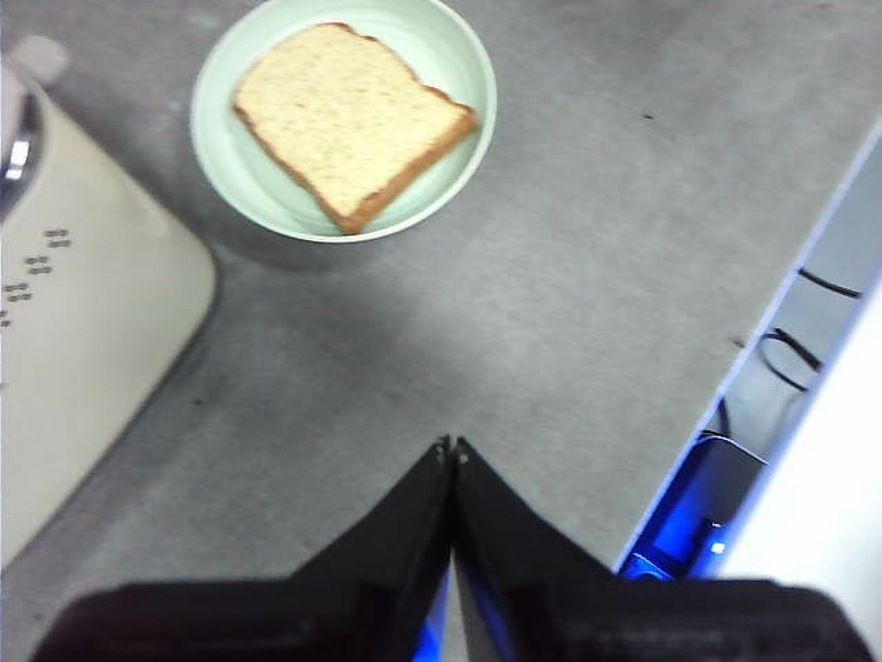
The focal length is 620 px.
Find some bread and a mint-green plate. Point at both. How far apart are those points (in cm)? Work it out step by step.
Bread: at (332, 102), depth ≈ 41.4 cm
Mint-green plate: at (436, 42), depth ≈ 43.4 cm
Offset in the image plane ≈ 8.4 cm
Depth offset = 43.4 - 41.4 = 2.0 cm
Straight-line distance = √(offset in the image plane² + depth offset²) = √(8.4² + 2.0²) = 8.6 cm
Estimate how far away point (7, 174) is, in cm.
23.1
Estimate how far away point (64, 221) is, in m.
0.26
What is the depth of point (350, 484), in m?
0.37
